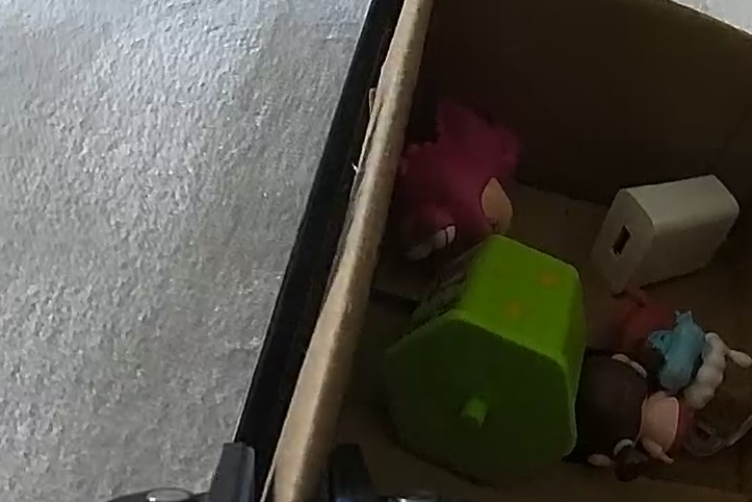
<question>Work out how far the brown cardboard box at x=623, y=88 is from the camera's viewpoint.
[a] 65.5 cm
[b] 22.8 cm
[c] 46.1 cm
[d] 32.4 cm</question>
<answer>b</answer>
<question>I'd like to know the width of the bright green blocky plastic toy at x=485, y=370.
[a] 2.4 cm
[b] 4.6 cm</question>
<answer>b</answer>
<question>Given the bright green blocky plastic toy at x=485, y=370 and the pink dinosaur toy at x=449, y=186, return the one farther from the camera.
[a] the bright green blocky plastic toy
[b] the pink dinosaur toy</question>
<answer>b</answer>
